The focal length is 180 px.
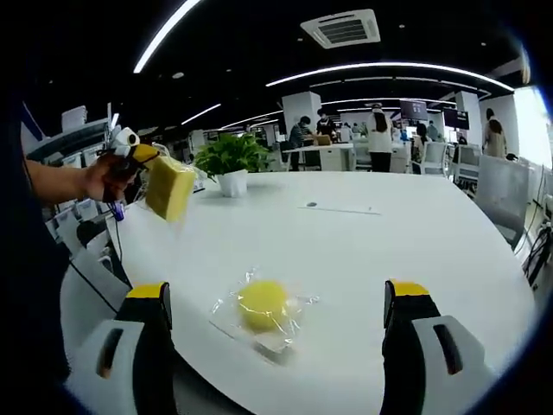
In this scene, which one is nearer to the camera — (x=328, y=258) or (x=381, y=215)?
(x=328, y=258)

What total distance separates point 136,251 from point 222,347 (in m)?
0.516

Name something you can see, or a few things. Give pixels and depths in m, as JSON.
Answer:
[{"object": "squarish yellow block", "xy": [168, 190], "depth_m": 0.223}, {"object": "potted plant", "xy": [229, 156], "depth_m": 0.807}, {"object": "white table", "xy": [389, 233], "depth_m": 0.397}, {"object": "round yellow silicone block", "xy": [262, 304], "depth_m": 0.230}]

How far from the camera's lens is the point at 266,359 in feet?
0.579

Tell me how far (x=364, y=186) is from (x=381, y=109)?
2171mm

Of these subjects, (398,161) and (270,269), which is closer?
(270,269)

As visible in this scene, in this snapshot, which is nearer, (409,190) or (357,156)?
(409,190)

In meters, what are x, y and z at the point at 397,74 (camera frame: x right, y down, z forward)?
(3.122, -3.383, 3.076)

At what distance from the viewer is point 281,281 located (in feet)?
1.068

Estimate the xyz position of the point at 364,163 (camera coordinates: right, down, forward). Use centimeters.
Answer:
(154.1, -71.5, 294.1)

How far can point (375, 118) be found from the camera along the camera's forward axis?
2.128m

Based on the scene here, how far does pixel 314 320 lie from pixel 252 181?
101.8cm

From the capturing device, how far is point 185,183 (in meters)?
0.237

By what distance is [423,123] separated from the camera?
2.132 m

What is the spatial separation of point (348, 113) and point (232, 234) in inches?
265.89

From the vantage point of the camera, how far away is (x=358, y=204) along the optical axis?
0.599 m

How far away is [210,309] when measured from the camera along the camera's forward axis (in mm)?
270

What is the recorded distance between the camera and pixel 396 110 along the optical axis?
16.347ft
